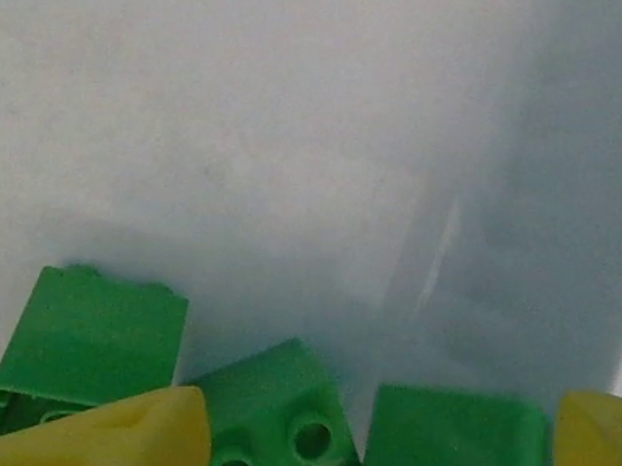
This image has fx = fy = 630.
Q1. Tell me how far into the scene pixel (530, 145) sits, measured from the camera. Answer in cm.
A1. approx. 16.5 cm

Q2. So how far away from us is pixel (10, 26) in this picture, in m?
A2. approx. 0.147 m

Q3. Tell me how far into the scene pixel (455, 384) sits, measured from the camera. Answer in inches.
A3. approx. 6.3 in

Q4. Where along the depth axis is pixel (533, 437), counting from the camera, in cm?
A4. approx. 10.9 cm

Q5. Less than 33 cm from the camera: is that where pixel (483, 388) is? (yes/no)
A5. yes

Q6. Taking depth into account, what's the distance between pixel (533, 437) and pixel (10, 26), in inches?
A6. approx. 5.5 in

